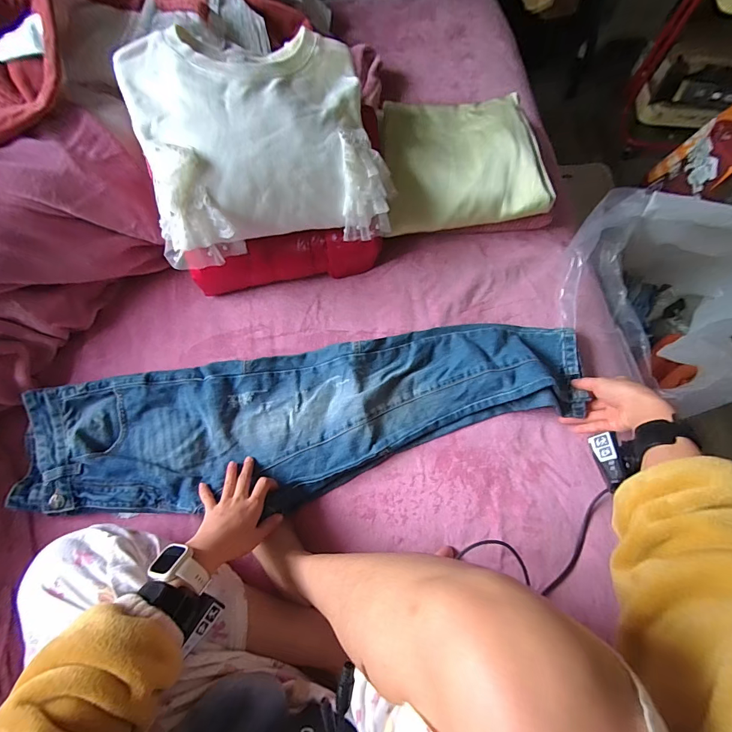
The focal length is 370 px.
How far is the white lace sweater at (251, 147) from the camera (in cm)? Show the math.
Edge pixels: (113, 55), (389, 231)
Physical size ≈ 46.6 cm
Apparent size = √((389 − 113)² + (231 − 55)²) = 327 px
Distance = focal length × physical size / apparent size = 370 × 46.6 / 327 = 52.7 cm
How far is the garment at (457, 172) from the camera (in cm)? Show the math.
Edge pixels: (389, 210), (555, 193)
Physical size ≈ 28.4 cm
Apparent size = √((555 − 389)² + (210 − 193)²) = 167 px
Distance = focal length × physical size / apparent size = 370 × 28.4 / 167 = 62.9 cm
